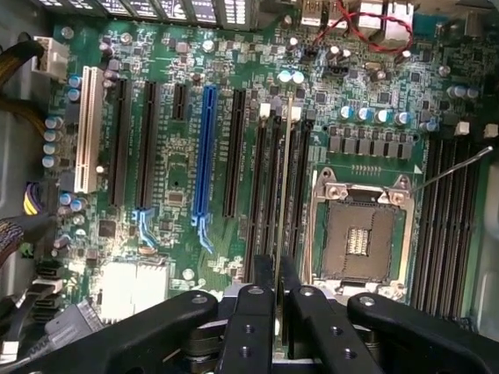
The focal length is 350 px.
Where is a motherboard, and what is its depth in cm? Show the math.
Position in the image: (206, 149)
Endpoints: (45, 170), (427, 161)
Apparent size = √((427 − 45)² + (170 − 161)²) = 382 px
Physical size ≈ 27.3 cm
Depth = focal length × physical size / apparent size = 350 × 27.3 / 382 = 25.0 cm
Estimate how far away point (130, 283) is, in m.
0.24
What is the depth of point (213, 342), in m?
0.10
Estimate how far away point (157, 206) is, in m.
0.25
